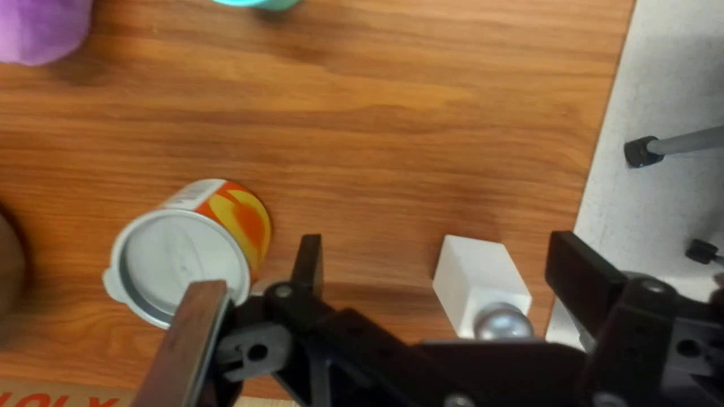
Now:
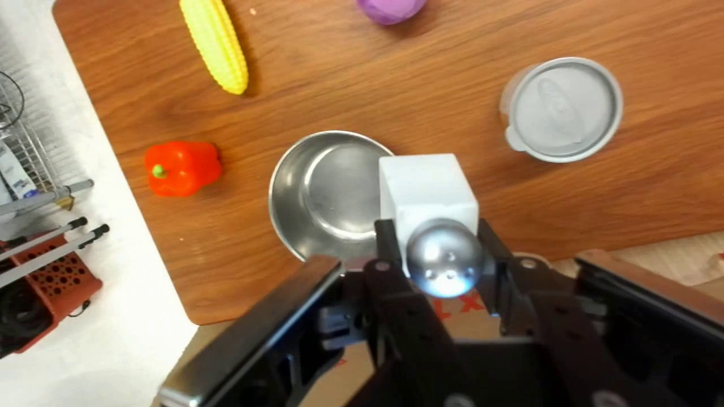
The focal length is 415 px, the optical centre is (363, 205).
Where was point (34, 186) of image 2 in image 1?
out of view
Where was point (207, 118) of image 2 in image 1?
out of view
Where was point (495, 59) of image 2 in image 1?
[174, 155]
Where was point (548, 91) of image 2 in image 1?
[176, 242]
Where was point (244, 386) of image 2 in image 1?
on the gripper
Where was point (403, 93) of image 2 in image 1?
[45, 149]
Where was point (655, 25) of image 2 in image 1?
[358, 191]
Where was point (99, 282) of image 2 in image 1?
out of view
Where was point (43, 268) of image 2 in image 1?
out of view
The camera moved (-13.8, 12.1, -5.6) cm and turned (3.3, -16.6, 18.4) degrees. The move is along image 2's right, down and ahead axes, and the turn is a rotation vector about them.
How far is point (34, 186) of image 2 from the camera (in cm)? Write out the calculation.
Match in image 1: out of view, so can't triangulate
Depth: about 114.1 cm
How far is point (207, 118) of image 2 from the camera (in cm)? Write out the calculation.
Match in image 1: out of view, so can't triangulate
Depth: about 37.7 cm
